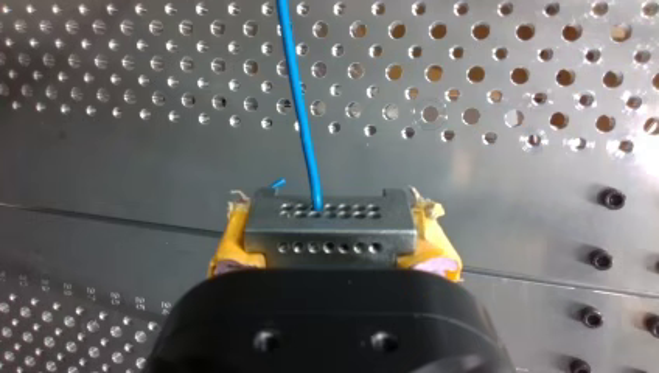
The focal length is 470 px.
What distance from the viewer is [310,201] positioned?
0.130 m

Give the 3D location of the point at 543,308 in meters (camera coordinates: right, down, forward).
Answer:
(0.116, 0.060, 0.259)

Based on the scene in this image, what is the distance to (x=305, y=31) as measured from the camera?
261 millimetres

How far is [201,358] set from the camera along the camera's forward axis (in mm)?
73

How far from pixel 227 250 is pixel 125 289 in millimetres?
234

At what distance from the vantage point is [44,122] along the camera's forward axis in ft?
1.021

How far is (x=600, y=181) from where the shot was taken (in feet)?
0.778

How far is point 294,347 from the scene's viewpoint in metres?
0.074

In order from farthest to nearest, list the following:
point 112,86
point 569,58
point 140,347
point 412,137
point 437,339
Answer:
point 140,347
point 112,86
point 412,137
point 569,58
point 437,339

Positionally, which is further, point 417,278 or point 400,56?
point 400,56

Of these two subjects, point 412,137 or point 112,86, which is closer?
point 412,137

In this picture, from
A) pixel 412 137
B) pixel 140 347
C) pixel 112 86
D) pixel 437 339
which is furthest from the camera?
pixel 140 347

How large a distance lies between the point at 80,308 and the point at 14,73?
0.166 m

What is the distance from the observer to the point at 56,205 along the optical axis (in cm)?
32.1

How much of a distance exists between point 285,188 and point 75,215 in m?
0.156

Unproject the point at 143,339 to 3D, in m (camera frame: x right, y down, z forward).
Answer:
(-0.128, 0.095, 0.320)

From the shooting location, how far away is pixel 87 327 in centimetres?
33.2

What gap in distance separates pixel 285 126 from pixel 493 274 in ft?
0.474

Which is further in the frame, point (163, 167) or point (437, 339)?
point (163, 167)

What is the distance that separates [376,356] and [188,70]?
0.244 metres

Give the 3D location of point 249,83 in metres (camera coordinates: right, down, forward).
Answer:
(-0.047, -0.066, 0.267)

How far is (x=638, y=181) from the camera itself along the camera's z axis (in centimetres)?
23.2
